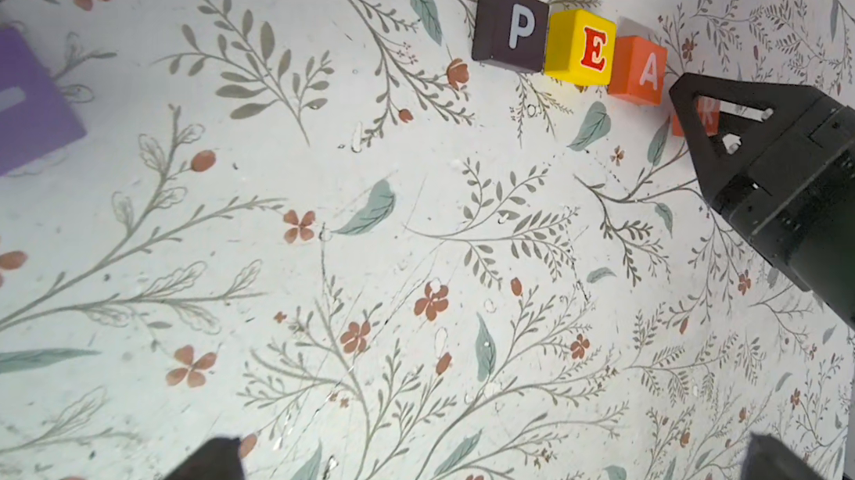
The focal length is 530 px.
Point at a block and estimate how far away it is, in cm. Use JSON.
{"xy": [512, 16], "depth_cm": 22.8}
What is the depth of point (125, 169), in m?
0.162
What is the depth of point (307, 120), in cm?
19.4
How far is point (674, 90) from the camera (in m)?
0.303
